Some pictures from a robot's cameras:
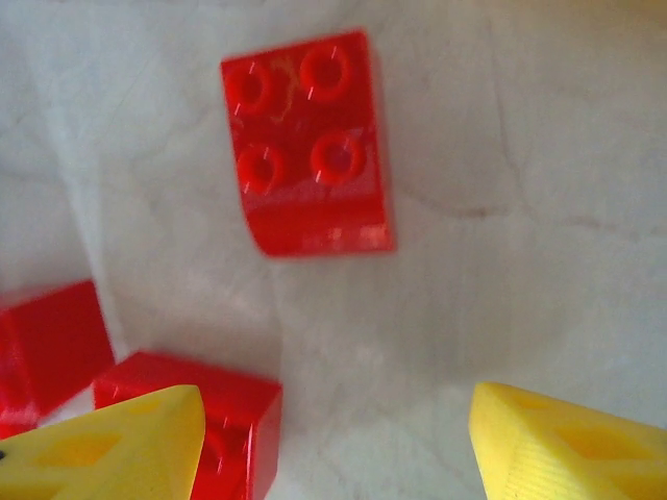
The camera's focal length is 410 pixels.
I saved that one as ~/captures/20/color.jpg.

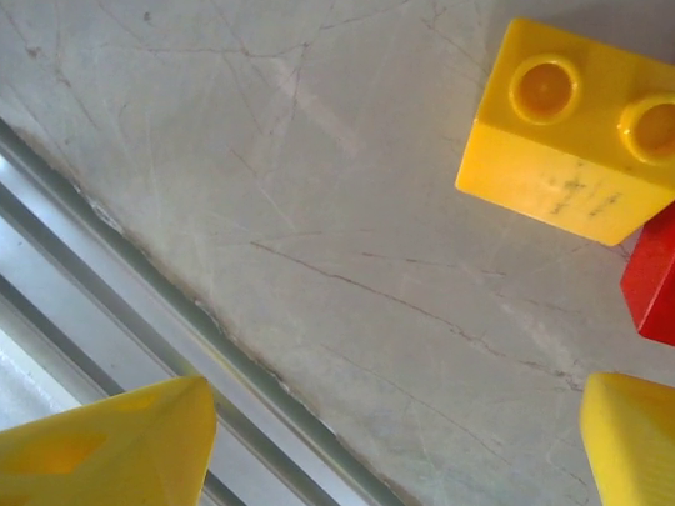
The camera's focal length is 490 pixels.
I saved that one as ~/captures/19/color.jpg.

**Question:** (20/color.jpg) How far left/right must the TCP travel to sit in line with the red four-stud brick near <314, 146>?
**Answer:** left by 0.4 cm

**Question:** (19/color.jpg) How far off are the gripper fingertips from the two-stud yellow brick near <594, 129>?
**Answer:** approx. 6.0 cm

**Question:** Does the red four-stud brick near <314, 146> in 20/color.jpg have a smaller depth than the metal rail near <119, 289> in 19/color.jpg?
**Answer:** yes

